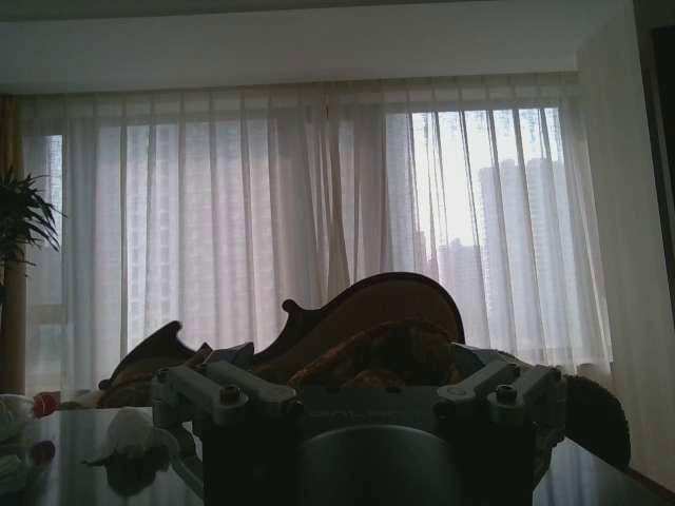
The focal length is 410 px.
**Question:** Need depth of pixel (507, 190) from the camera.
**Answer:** 2604 millimetres

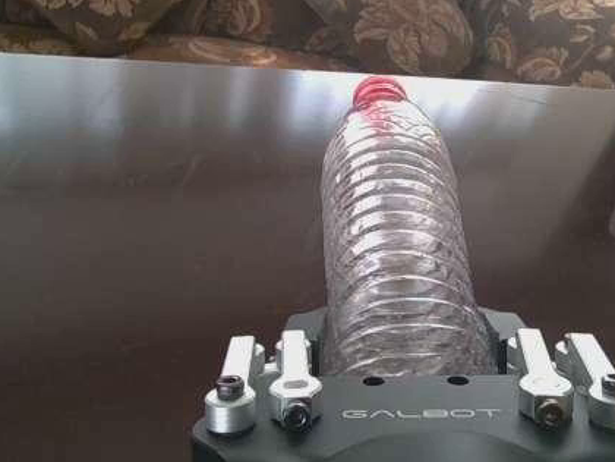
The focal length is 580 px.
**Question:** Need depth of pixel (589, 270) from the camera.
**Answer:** 306 millimetres

